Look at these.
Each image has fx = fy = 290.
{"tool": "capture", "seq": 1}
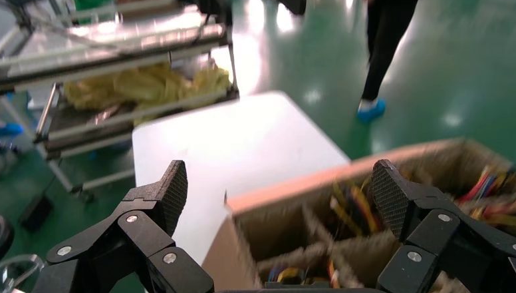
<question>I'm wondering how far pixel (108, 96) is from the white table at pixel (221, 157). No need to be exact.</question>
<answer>~1.1 metres</answer>
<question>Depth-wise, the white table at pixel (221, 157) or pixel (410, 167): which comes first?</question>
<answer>pixel (410, 167)</answer>
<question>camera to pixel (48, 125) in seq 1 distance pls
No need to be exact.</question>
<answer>~1.6 metres</answer>
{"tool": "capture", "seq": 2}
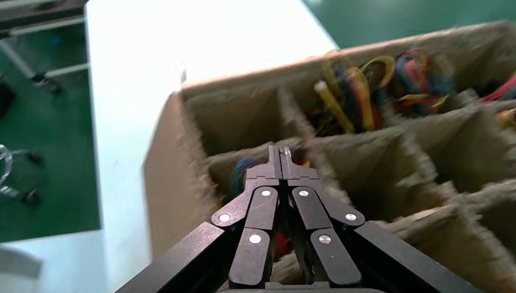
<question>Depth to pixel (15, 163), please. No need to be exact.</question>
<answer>~1.4 metres</answer>
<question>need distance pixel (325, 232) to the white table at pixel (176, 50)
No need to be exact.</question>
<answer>~0.7 metres</answer>
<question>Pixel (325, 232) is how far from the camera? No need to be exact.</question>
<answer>~0.1 metres</answer>
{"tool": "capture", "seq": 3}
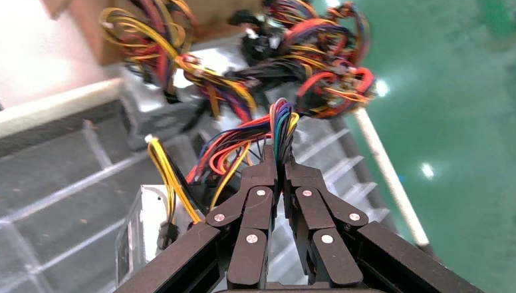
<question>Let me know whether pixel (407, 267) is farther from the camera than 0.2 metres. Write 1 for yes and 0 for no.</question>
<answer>0</answer>
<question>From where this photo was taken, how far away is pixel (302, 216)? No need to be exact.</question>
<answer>~0.1 metres</answer>
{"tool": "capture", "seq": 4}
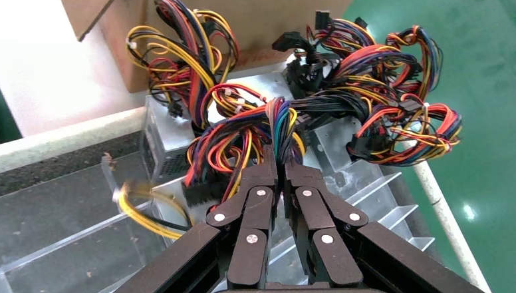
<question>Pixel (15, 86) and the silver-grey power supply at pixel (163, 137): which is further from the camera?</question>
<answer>pixel (15, 86)</answer>
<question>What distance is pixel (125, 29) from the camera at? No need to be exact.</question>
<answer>~0.4 metres</answer>
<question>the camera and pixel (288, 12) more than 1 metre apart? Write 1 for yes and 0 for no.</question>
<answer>0</answer>
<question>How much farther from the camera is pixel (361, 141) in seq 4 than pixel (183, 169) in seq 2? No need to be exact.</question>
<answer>0.1 metres</answer>
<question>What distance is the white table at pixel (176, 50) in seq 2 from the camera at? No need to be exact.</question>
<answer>~0.7 metres</answer>
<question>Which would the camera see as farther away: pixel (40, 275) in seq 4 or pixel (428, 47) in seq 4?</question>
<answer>pixel (428, 47) in seq 4</answer>
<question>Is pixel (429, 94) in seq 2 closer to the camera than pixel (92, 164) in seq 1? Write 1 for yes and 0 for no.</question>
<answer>1</answer>
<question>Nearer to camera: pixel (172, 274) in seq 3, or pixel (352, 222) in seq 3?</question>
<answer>pixel (172, 274) in seq 3</answer>
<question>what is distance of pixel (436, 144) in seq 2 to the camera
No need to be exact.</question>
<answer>~0.3 metres</answer>
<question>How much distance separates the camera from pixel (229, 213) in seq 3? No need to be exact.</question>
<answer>~0.1 metres</answer>
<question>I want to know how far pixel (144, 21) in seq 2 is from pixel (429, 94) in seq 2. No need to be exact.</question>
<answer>~0.7 metres</answer>
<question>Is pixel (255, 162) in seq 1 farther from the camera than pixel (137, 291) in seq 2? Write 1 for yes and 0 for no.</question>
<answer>1</answer>
